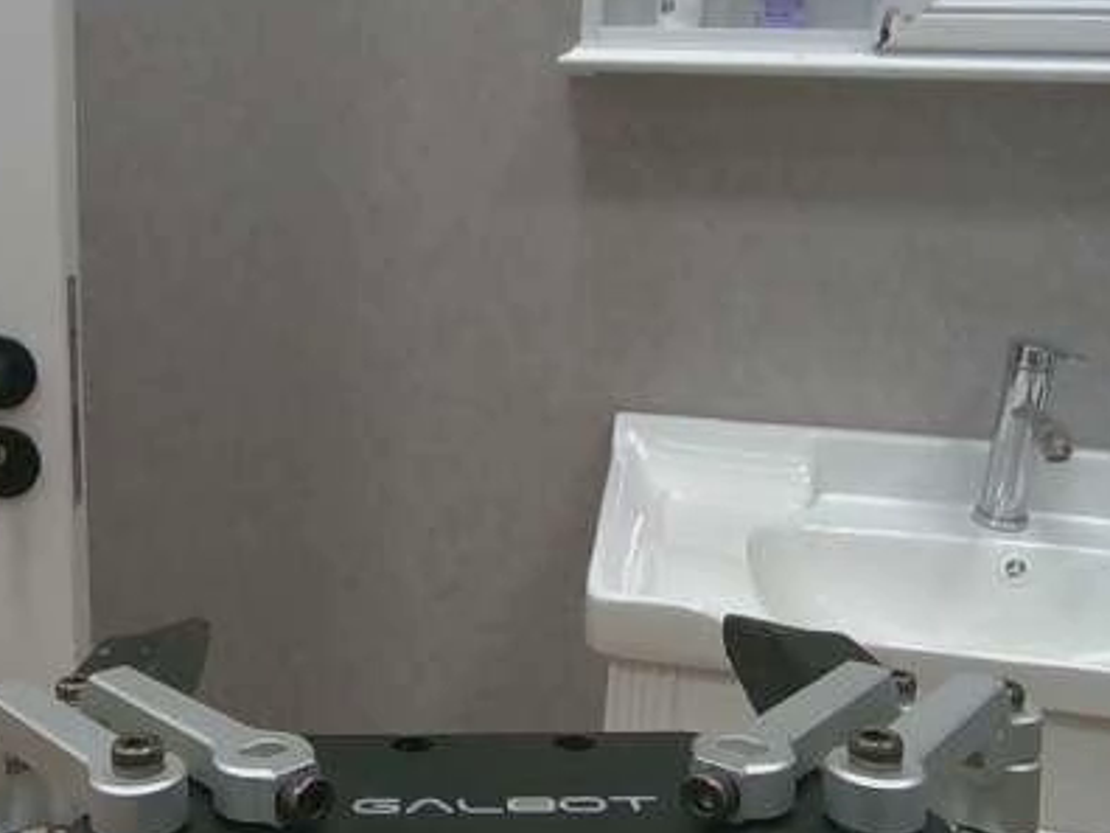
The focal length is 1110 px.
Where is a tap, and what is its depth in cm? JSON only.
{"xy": [1024, 433], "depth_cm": 108.6}
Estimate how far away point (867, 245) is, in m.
1.165
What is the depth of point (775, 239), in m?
1.184
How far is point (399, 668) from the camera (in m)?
1.387
